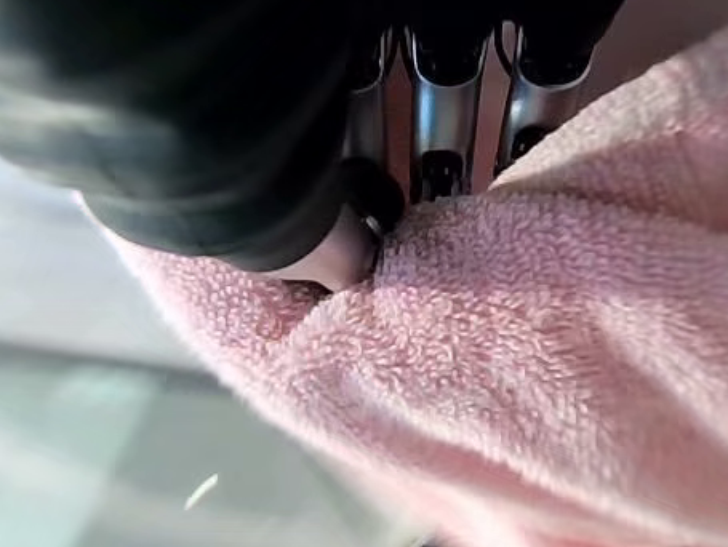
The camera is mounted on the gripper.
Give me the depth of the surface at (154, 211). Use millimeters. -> about 87mm
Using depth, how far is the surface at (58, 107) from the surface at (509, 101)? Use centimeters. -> about 9.0cm
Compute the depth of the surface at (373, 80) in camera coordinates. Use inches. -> about 4.4in
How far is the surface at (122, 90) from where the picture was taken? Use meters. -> about 0.066m
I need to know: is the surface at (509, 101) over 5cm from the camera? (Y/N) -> Y
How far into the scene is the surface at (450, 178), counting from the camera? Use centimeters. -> about 12.1cm
